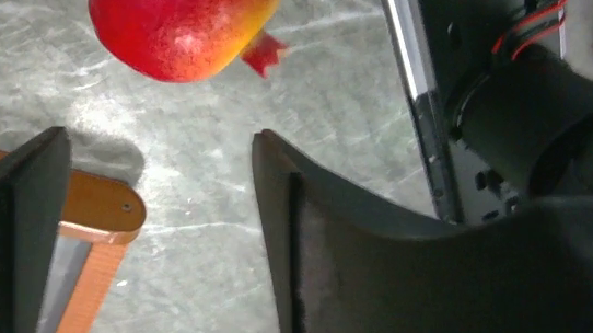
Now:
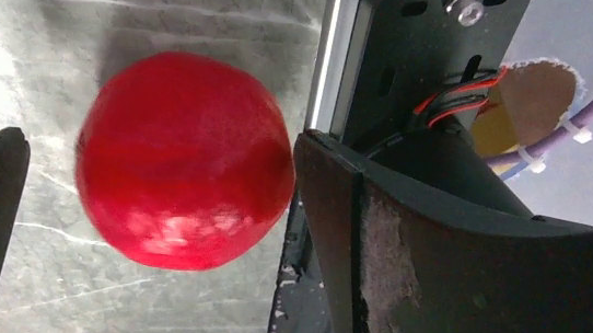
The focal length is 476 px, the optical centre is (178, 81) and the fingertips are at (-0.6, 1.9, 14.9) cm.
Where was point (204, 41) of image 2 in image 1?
[297, 49]
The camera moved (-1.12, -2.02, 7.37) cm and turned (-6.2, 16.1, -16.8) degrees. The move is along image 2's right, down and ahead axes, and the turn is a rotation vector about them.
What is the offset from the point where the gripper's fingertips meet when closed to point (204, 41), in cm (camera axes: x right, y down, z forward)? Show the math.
In image 1: (297, 49)
Lens distortion: small
With the camera's turn undone = (297, 49) rotated by (6.2, -16.1, 16.8) degrees = (175, 15)
Disparity in x = 175 - 204 = -29 px
Pixels from centre = 175 - 178 = -3 px
Depth = (focal length × move right - pixels from centre × move ahead) / disparity = (476 × (-1.12) - (-3) × 7.37) / (-29) = (-533.12 - (-22.11)) / (-29) = -511.01 / (-29) = 17.6 cm
Right of the camera = (x - centre x) × depth / focal length = (204 - 178) × 17.6 / 476 = 1.0 cm
Down from the camera = (y - centre y) × depth / focal length = (41 - 81) × 17.6 / 476 = -1.5 cm
From the fingertips = (right, down, depth) - fingertips = (1.0, -1.5, 17.6) - (-0.6, 1.9, 14.9) = (1.6, -3.4, 2.7) cm
Would closing now pinch that exact spot? no
